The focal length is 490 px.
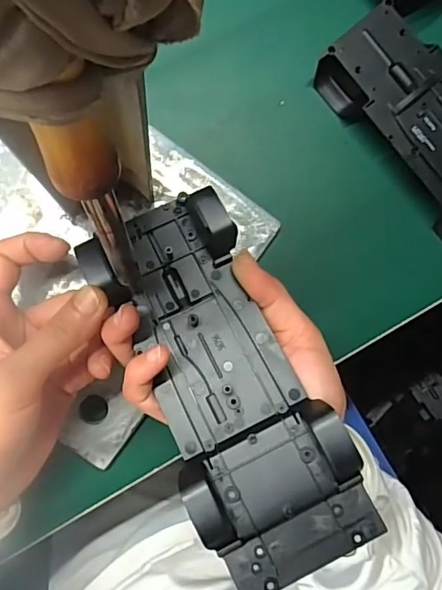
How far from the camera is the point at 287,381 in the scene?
0.809 ft

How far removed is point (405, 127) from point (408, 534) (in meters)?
0.250

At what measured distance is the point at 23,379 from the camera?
22.3cm

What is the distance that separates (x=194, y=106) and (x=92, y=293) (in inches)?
6.39

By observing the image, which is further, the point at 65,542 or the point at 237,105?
the point at 65,542

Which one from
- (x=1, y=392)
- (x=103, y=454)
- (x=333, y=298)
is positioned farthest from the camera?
(x=333, y=298)

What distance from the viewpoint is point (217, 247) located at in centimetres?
26.2

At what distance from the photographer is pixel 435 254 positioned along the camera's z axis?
0.340 meters

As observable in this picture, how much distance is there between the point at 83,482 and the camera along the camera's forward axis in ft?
1.698

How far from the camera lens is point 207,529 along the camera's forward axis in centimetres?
21.6

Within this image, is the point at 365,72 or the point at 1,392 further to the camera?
the point at 365,72

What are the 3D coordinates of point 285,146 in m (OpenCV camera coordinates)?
(0.044, -0.102, 0.337)

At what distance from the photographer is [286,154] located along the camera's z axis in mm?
337

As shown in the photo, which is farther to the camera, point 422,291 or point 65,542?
point 65,542

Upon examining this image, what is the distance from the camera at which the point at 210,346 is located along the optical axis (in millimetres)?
253

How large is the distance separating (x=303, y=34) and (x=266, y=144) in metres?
0.082

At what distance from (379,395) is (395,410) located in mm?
42

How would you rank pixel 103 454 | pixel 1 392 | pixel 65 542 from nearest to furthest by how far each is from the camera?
pixel 1 392
pixel 103 454
pixel 65 542

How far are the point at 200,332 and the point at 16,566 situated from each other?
15.87 inches

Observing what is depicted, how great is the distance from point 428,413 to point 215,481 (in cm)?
84.7

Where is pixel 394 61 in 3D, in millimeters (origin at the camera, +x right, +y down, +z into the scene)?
(112, -152, 321)

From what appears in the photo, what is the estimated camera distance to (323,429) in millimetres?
226

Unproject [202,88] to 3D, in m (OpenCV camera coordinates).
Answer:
(-0.013, -0.139, 0.329)
